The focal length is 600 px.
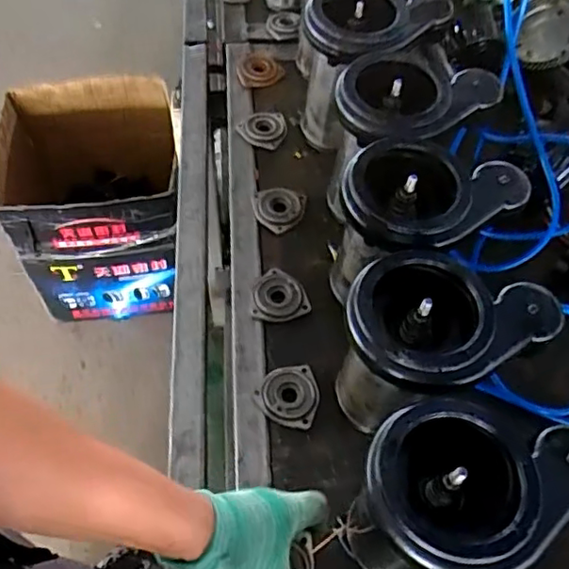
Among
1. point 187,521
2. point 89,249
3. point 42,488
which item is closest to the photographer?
point 42,488

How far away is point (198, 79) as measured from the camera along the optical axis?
90.5 cm

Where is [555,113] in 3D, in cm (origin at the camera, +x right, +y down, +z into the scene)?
(34.9, -22.1, 81.2)

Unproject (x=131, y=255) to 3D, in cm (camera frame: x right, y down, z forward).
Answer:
(-33.9, -6.3, 132.1)

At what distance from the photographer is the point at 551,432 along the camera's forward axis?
44.4 cm

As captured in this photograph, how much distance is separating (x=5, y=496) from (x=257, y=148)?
577mm

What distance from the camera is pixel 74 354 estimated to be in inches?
61.16

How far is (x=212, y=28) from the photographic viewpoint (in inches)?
63.35

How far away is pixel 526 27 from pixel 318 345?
1.925 feet

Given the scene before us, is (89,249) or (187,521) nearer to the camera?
(187,521)

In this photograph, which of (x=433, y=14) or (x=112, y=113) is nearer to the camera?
(x=433, y=14)

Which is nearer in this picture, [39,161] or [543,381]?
[543,381]

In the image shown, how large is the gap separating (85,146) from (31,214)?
416 mm

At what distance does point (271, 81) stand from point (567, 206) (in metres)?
0.450

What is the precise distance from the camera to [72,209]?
3.869 feet

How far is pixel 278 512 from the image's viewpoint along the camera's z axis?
0.457 metres

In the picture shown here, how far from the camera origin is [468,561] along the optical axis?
1.269 ft

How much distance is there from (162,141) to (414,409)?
1250 mm

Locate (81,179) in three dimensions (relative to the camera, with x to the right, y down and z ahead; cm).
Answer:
(-54.6, -28.2, 160.4)

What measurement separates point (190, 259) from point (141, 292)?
31.04 inches

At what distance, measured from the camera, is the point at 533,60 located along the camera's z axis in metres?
0.878

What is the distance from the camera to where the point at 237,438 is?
613 mm

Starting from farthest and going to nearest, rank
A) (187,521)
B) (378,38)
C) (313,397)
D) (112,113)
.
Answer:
(112,113), (378,38), (313,397), (187,521)
